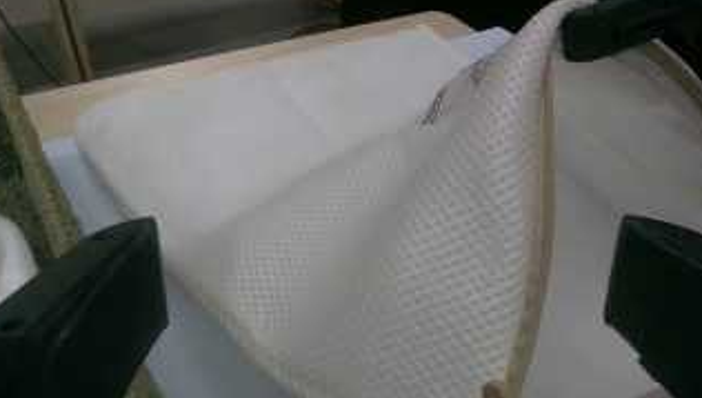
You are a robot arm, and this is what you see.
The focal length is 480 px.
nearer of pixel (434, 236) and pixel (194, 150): pixel (434, 236)
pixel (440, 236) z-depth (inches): 7.0
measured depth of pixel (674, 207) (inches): 12.3
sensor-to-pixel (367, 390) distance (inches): 6.9
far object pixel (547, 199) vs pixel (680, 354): pixel (547, 199)
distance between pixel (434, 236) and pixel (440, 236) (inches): 0.1
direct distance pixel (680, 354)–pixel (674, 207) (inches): 11.1
